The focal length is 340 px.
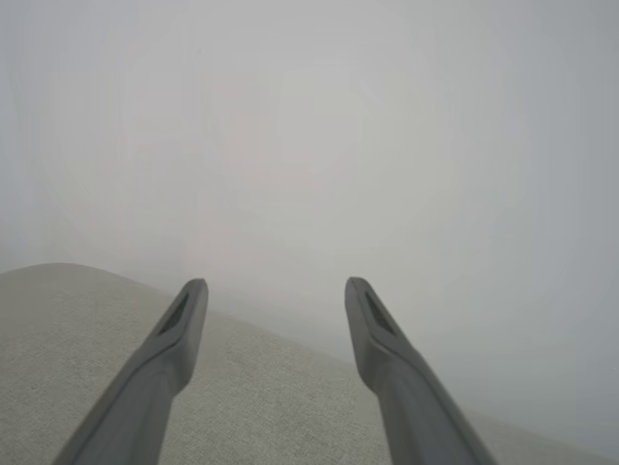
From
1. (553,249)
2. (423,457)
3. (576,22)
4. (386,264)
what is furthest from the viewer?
(386,264)

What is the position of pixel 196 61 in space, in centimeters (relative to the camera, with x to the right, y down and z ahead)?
(-16.9, -25.5, 49.0)

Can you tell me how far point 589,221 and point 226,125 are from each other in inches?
17.93

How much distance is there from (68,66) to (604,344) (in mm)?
914

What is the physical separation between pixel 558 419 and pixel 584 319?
0.453 ft

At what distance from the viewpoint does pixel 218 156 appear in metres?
0.520

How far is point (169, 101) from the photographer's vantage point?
524 mm

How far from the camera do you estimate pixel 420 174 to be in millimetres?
428

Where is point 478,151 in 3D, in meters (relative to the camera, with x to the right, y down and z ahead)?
(0.185, -0.090, 0.401)

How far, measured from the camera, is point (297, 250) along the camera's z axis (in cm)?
51.6

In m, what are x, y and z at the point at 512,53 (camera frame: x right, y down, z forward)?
(0.206, -0.182, 0.367)

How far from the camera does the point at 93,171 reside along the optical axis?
0.631m

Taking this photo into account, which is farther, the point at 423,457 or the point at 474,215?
the point at 474,215

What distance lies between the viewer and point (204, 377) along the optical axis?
1.057 feet

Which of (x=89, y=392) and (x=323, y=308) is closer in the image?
(x=89, y=392)

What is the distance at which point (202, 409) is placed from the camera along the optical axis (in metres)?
0.285

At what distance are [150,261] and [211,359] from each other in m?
0.365

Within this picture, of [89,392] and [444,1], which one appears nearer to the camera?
[89,392]

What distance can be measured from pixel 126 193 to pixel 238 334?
39.5 centimetres

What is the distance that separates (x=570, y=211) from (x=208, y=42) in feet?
1.632

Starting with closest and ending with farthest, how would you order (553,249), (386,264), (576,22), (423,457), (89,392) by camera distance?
(423,457) → (89,392) → (576,22) → (553,249) → (386,264)

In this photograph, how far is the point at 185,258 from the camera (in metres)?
0.601

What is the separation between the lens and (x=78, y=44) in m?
0.562
